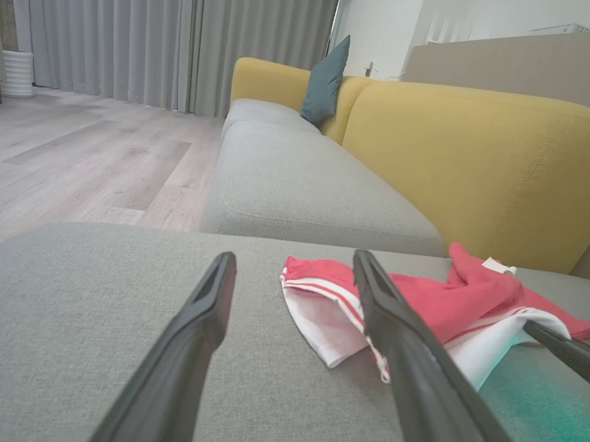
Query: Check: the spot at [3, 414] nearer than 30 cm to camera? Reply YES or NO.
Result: YES
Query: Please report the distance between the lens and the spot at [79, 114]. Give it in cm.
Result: Close to 234.1 cm.
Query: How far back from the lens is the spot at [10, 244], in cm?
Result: It's about 32.9 cm away.
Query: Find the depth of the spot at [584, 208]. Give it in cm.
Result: I'd estimate 62.8 cm.
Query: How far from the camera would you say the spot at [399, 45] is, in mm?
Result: Looks like 1799 mm.
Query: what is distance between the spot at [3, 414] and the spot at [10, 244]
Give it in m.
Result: Around 0.237 m, point to point.
